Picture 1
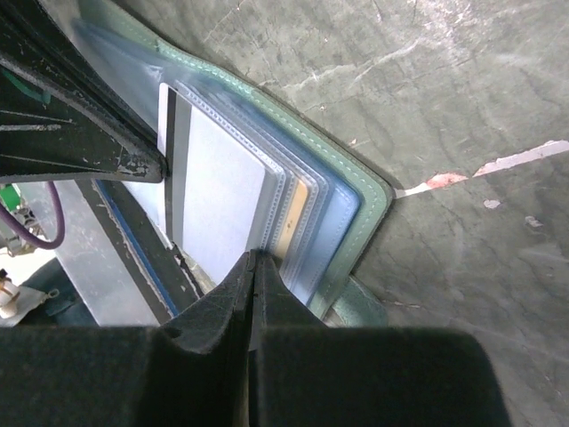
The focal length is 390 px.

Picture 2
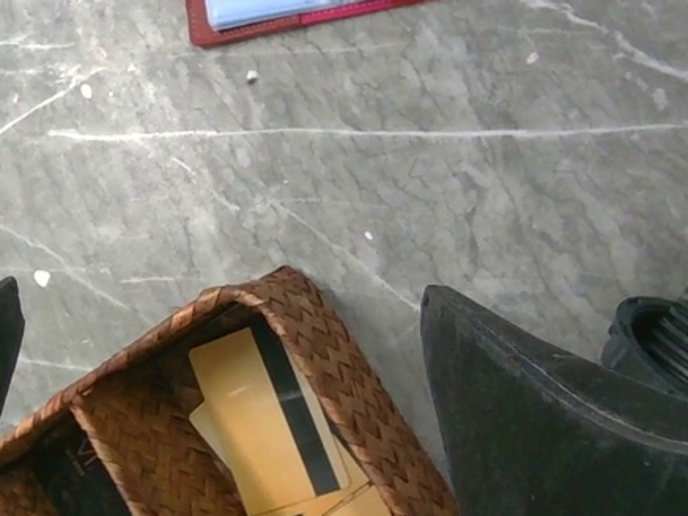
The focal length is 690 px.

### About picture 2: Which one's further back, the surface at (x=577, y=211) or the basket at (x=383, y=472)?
the surface at (x=577, y=211)

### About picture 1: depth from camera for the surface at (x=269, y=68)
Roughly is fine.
about 121 mm

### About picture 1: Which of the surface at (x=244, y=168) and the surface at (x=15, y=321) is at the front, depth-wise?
the surface at (x=244, y=168)

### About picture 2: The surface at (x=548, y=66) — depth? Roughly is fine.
about 314 mm

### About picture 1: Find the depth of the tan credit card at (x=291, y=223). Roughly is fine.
about 131 mm

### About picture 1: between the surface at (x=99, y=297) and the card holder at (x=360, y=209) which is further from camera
the surface at (x=99, y=297)

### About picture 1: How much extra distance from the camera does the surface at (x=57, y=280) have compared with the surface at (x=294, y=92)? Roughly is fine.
about 868 mm

